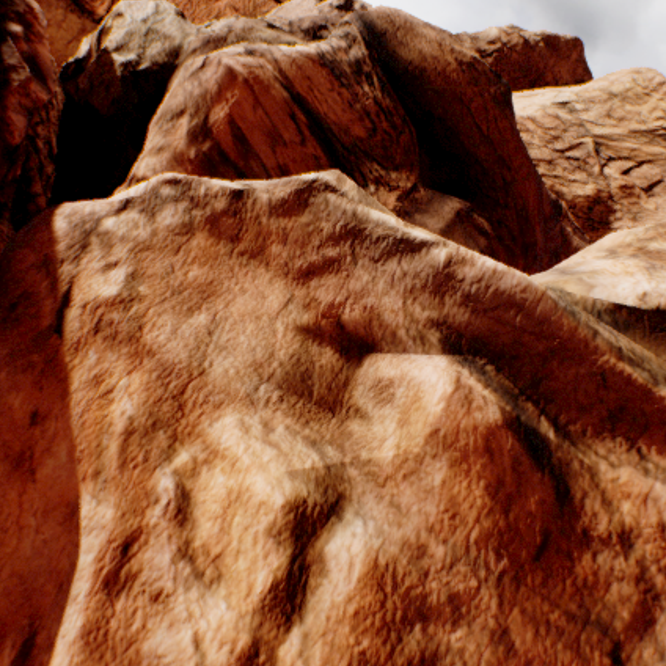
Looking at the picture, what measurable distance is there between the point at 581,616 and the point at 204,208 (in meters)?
5.18

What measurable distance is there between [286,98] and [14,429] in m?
7.18

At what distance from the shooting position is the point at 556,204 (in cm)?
1573

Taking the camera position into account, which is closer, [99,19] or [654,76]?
[99,19]

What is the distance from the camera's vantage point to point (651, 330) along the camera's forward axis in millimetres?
4169

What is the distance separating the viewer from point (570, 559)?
3.54m

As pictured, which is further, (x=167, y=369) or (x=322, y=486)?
(x=167, y=369)

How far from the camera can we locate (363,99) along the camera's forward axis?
10518mm

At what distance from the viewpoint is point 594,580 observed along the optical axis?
3486 mm

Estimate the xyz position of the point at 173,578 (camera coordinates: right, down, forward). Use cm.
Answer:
(-122, 191, 409)

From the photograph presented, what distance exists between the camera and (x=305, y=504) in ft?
13.5

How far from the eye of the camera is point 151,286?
17.5 feet

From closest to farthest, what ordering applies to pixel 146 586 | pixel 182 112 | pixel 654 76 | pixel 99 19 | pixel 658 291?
pixel 146 586
pixel 658 291
pixel 182 112
pixel 99 19
pixel 654 76

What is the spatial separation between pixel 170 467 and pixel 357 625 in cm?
203

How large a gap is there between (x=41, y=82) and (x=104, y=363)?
258 inches

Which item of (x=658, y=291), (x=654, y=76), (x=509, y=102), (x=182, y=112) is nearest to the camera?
(x=658, y=291)

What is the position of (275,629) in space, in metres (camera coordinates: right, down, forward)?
(-0.40, 2.15, 3.79)

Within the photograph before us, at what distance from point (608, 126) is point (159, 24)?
120ft

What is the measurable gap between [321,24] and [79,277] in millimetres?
11945

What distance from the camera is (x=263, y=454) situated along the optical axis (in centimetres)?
443

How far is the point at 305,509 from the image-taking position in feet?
13.5

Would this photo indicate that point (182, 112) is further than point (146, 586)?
Yes

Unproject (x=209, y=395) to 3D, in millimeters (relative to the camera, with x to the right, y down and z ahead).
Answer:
(-1140, 574, 4854)
